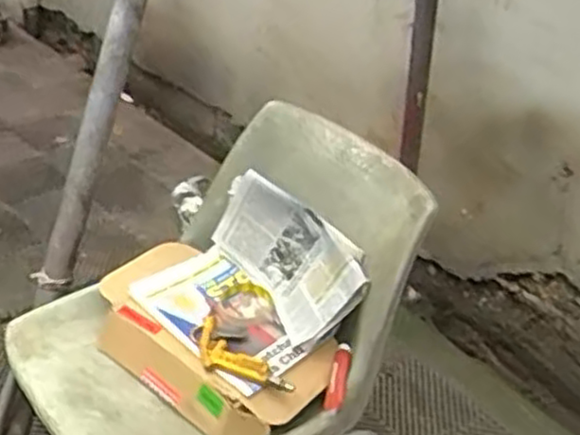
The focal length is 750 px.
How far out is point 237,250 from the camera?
120.7cm

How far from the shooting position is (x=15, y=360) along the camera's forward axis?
3.595ft

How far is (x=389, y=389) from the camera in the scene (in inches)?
59.96

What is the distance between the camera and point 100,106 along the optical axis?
46.45 inches

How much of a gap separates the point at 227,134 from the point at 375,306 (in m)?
1.534

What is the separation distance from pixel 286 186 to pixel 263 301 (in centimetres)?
18.0

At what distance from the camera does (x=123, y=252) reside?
1892 millimetres

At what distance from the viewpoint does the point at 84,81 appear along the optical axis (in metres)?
2.669

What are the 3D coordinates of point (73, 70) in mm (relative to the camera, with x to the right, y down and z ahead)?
(-770, -522, 2699)

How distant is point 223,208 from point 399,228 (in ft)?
1.081

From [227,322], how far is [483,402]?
825 mm

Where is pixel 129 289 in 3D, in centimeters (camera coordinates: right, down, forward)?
(-25.3, 11.4, 118.0)

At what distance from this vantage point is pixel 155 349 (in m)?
1.100

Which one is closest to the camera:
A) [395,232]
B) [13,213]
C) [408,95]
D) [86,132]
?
[395,232]

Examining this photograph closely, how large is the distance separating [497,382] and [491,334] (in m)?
0.184

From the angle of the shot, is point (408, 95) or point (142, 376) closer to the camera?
point (142, 376)

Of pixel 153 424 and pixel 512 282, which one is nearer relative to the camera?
pixel 153 424

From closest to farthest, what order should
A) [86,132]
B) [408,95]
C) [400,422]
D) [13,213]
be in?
1. [86,132]
2. [400,422]
3. [408,95]
4. [13,213]

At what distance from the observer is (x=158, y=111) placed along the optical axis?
8.907 feet

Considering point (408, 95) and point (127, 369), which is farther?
point (408, 95)

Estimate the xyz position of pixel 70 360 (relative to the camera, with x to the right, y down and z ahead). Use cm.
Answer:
(-32.6, 21.3, 110.8)

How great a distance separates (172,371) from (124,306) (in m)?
0.133

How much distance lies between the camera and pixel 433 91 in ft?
5.792
